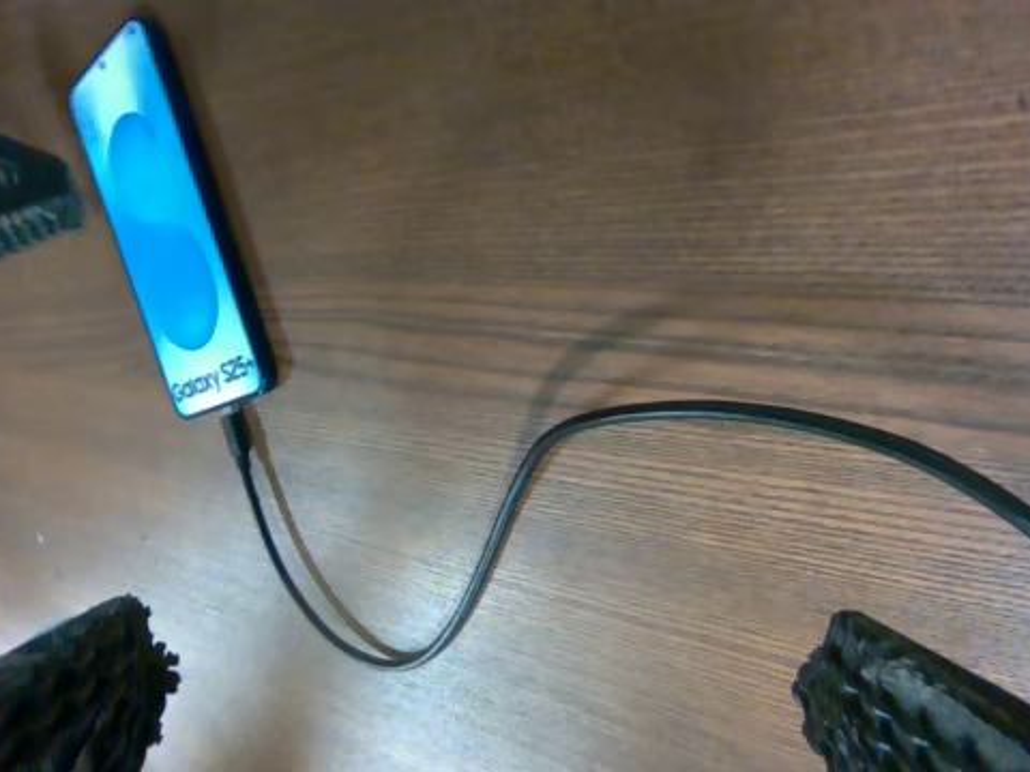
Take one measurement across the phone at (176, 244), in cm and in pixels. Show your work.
Physical size ≈ 15.8 cm
Edges: (107, 43), (231, 402)
Size in the image = √((231 - 107)² + (402 - 43)²) = 380 px
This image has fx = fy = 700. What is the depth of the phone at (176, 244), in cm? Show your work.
Distance from the camera = focal length · physical size / size in the image = 700 · 15.8 / 380 = 29.1 cm
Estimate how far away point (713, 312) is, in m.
0.184
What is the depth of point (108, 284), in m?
0.348
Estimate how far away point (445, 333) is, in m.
0.236
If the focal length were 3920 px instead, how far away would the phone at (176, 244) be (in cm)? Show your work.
Distance from the camera = focal length · physical size / size in the image = 3920 · 15.8 / 380 = 163.0 cm
